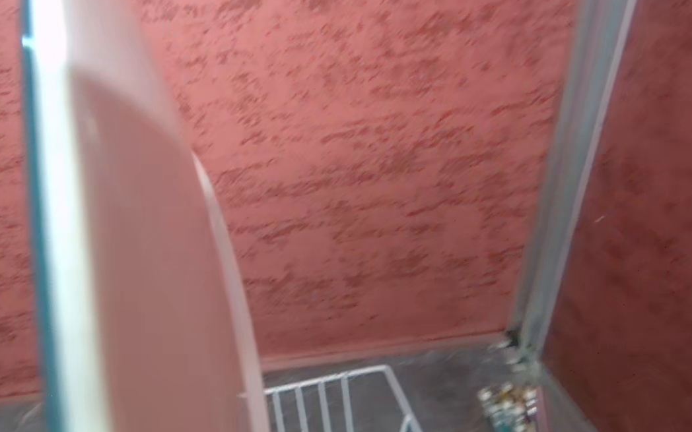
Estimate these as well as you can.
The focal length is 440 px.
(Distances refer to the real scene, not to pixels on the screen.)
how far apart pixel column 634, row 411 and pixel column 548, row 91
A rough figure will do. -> 348 mm
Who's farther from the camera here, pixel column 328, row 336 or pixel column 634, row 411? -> pixel column 328, row 336
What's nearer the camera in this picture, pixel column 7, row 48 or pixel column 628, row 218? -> pixel column 7, row 48
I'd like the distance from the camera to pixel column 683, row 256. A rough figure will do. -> 504 mm
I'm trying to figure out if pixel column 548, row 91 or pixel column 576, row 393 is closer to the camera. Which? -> pixel column 548, row 91
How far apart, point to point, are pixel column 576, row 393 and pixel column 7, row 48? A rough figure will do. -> 789 mm
